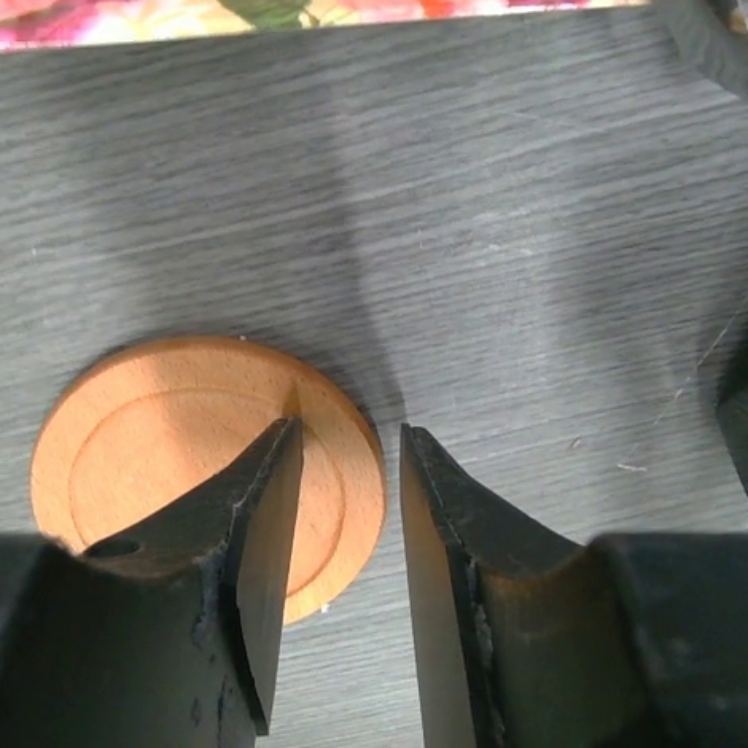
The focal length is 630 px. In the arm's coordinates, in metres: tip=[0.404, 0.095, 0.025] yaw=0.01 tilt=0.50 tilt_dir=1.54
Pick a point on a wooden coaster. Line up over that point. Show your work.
Wooden coaster: at (156, 420)
Spot straight below the gripper: (347, 435)
Offset right in the picture ≈ -0.046 m
Offset up in the picture ≈ 0.004 m
Picture right, in the arm's axes = (cos(yaw), sin(yaw)) = (cos(0.01), sin(0.01)) = (1.000, 0.010)
Picture up, in the arm's axes = (-sin(yaw), cos(yaw)) = (-0.010, 1.000)
Move = offset right · picture right + offset up · picture up = -0.046 · (1.000, 0.010) + 0.004 · (-0.010, 1.000) = (-0.046, 0.004) m
Goal = tip + move = (0.404, 0.095) + (-0.046, 0.004) = (0.358, 0.099) m
Length of the move = √((-0.046)² + 0.004²) = 0.046 m
Lined up to begin with (within 0.02 m)? 0.046 ≥ 0.02, so no
